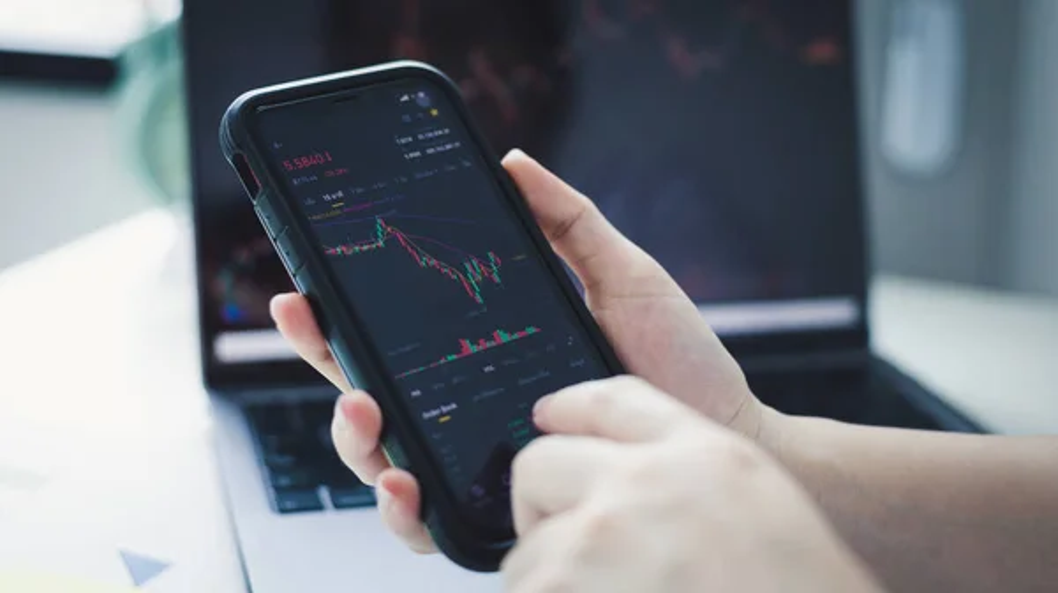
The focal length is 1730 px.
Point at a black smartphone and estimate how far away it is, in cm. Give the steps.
Position in the image: (418, 277)
Edges: (323, 80), (514, 539)
Span in the image = sqrt((514 - 323)**2 + (539 - 80)**2) = 497 px
Real span ~ 14.2 cm
Distance from the camera = focal length * real span / span in the image = 1730 * 14.2 / 497 = 49.4 cm
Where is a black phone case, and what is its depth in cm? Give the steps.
Position in the image: (348, 323)
Edges: (291, 83), (492, 570)
Span in the image = sqrt((492 - 291)**2 + (570 - 83)**2) = 527 px
Real span ~ 14.6 cm
Distance from the camera = focal length * real span / span in the image = 1730 * 14.6 / 527 = 47.9 cm
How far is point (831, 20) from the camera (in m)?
0.676
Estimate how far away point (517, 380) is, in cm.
48.6
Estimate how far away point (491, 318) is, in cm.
49.6
